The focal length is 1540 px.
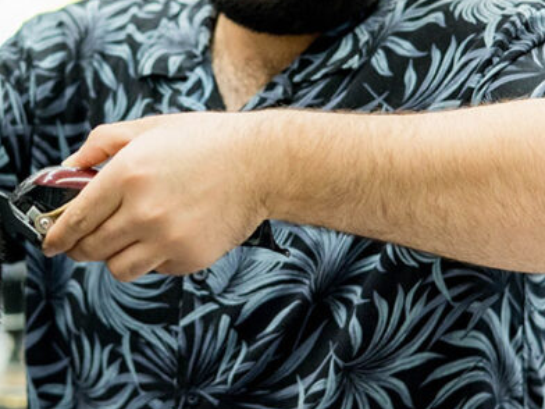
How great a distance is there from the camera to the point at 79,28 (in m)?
1.79

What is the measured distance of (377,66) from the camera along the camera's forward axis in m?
1.62

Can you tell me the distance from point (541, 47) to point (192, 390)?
0.49 m

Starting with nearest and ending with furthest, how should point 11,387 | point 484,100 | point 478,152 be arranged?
point 478,152, point 484,100, point 11,387

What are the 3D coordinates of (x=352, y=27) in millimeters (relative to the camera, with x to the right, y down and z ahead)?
(84, -187, 1630)

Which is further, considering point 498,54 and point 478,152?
point 498,54

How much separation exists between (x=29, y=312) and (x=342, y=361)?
380 mm

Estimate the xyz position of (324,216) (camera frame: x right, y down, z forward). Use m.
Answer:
(0.04, 0.01, 1.31)

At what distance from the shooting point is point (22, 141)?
175 centimetres

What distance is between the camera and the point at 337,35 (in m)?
1.63

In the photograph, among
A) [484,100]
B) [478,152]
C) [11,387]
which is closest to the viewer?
[478,152]

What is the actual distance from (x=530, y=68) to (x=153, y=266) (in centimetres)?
47

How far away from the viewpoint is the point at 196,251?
1.24 meters

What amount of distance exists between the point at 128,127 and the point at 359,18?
45 centimetres

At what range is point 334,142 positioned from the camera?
129 centimetres

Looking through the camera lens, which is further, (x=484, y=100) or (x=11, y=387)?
(x=11, y=387)

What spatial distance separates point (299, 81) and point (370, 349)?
0.96 feet

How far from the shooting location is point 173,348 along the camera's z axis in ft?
5.23

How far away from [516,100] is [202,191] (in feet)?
1.05

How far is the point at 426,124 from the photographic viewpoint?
51.8 inches

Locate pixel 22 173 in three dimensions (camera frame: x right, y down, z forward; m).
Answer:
(-0.29, -0.04, 1.75)

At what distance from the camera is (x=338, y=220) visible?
1.31 m

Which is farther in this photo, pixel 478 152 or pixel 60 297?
pixel 60 297
